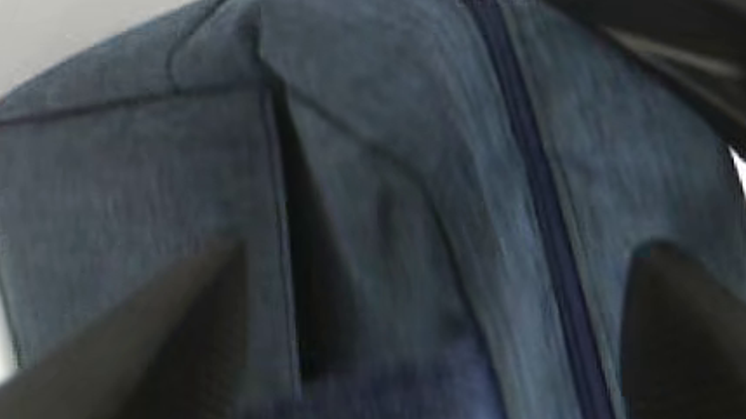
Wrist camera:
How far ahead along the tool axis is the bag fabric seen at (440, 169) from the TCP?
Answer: 2.6cm
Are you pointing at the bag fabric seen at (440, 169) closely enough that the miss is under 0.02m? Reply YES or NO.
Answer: YES
